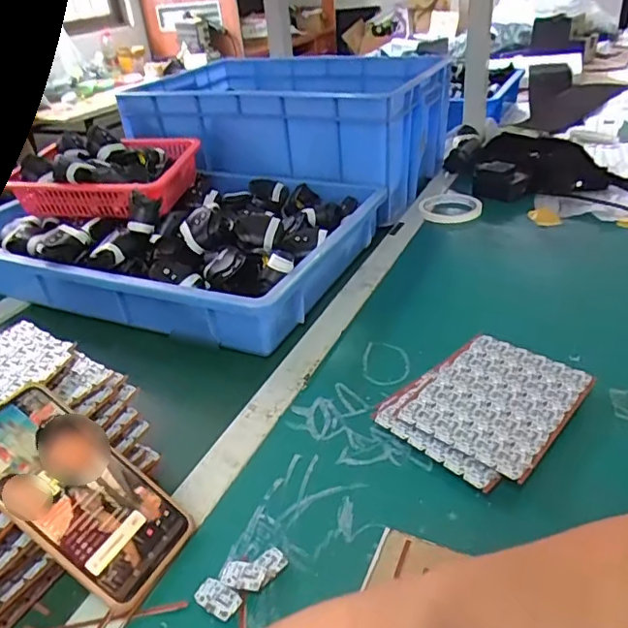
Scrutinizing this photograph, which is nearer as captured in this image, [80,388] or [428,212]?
[80,388]

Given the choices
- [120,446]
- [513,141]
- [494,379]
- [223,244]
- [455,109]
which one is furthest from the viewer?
[455,109]

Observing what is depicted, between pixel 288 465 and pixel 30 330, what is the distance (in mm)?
279

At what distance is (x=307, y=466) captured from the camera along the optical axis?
1.491ft

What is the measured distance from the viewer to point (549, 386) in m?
0.486

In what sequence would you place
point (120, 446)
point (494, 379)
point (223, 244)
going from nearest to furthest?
1. point (120, 446)
2. point (494, 379)
3. point (223, 244)

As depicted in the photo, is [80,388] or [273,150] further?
[273,150]

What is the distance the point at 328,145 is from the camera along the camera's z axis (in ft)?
2.786

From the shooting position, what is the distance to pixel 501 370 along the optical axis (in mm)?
509

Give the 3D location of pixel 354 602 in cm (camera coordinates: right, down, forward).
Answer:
(1.8, 12.6, 23.9)

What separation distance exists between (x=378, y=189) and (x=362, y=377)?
363 mm

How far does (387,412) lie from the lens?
48.5 cm

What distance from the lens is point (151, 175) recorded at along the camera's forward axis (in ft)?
2.560

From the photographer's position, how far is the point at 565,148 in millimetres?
969

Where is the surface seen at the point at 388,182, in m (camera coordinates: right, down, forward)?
(0.117, -0.206, 0.862)

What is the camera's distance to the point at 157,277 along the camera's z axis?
0.629 meters

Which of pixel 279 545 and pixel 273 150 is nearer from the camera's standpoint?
pixel 279 545

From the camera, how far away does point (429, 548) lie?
1.223 feet

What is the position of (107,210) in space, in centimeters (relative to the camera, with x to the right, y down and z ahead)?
(-29.3, -14.6, 77.7)

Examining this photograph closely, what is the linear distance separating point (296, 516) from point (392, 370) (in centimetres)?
18.8

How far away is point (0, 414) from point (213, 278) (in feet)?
0.963

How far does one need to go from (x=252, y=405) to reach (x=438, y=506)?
0.655 ft

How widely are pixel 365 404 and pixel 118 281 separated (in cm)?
31.3
